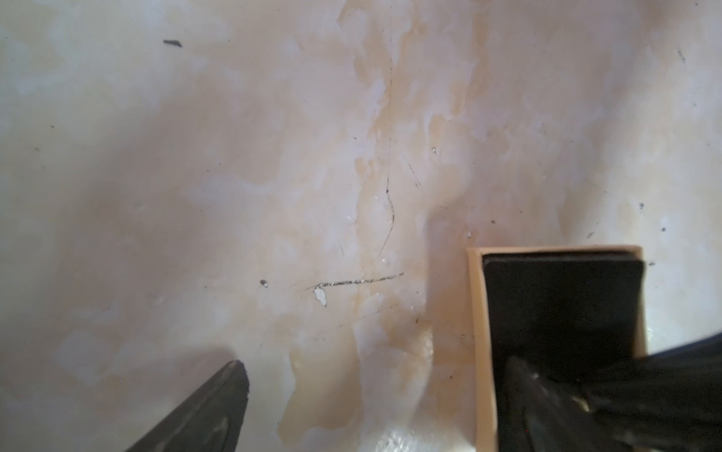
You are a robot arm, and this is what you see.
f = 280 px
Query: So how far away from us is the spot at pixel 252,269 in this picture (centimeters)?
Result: Depth: 10.7 centimeters.
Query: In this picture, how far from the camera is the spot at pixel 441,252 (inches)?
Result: It's roughly 4.6 inches from the lens.
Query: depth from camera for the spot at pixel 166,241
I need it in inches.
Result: The spot at pixel 166,241 sits about 4.1 inches away.
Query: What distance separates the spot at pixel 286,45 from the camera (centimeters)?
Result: The spot at pixel 286,45 sits about 11.2 centimeters away.
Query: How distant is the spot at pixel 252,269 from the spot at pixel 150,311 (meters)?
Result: The distance is about 0.035 meters.
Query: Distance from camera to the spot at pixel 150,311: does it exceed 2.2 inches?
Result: Yes.
